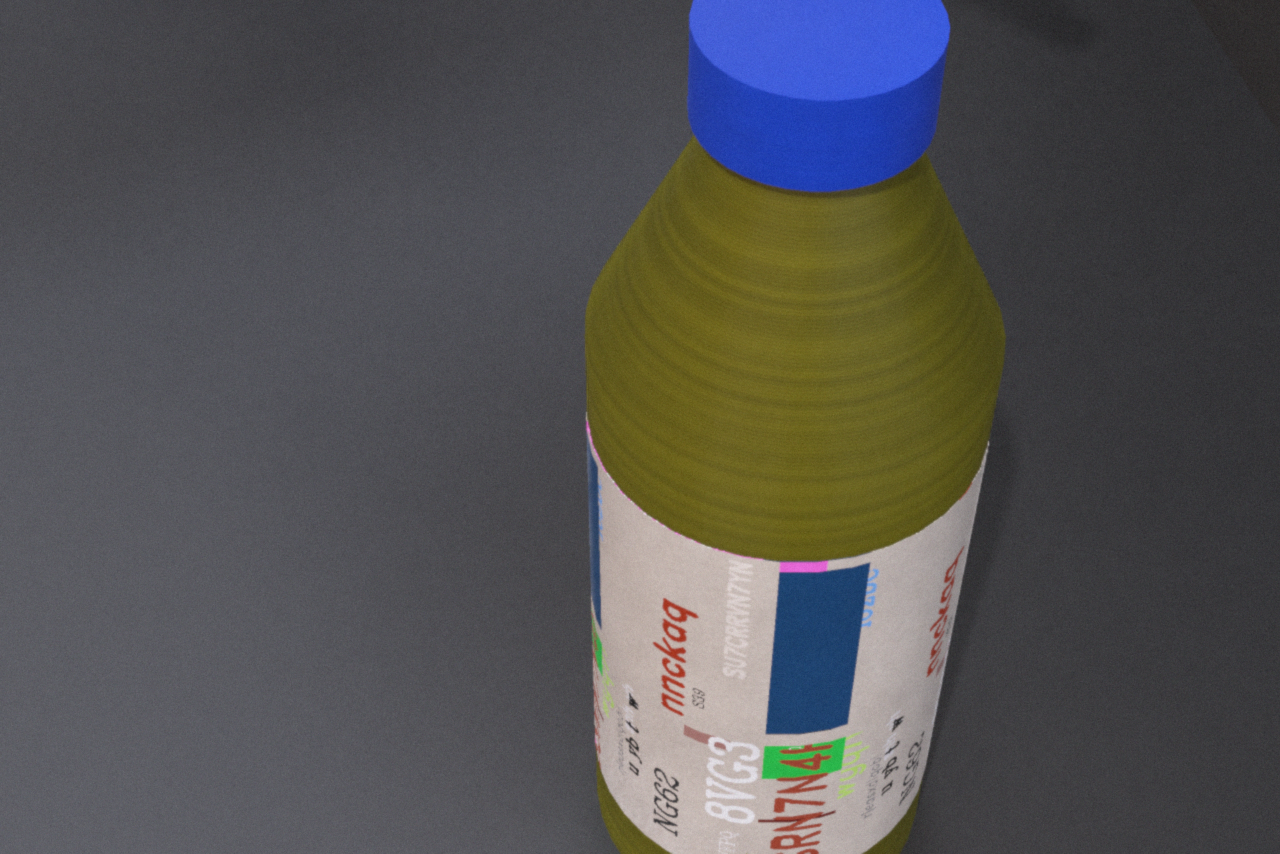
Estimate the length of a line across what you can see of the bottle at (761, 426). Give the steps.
True size: about 5.4 cm
Endpoints: (586, 426), (991, 426)
Size in the image = 991 - 586 = 405 px
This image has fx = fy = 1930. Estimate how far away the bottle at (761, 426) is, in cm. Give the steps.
Depth = focal length * true size / size in the image = 1930 * 5.4 / 405 = 25.7 cm
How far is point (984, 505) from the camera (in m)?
0.384
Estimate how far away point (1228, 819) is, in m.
0.335
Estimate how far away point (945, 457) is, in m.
0.247
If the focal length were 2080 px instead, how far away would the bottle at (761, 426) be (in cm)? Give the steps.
Depth = focal length * true size / size in the image = 2080 * 5.4 / 405 = 27.7 cm
